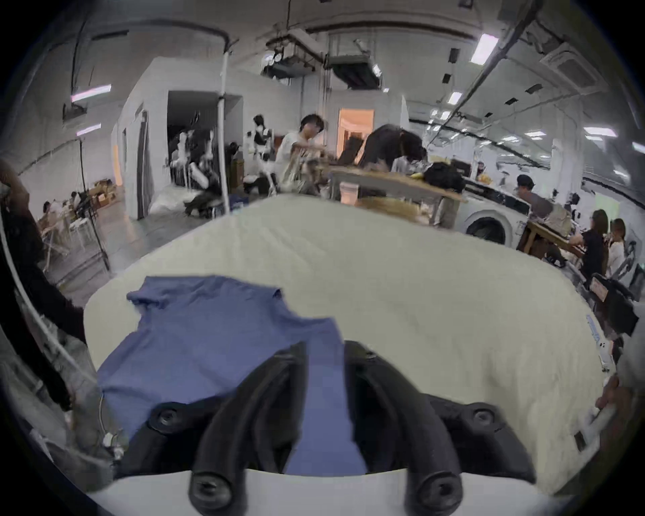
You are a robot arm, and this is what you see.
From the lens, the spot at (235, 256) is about 39 cm away.
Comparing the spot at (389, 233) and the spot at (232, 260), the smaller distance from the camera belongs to the spot at (232, 260).
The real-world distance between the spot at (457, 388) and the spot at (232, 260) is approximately 47 cm.
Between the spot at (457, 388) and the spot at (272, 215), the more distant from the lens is the spot at (272, 215).
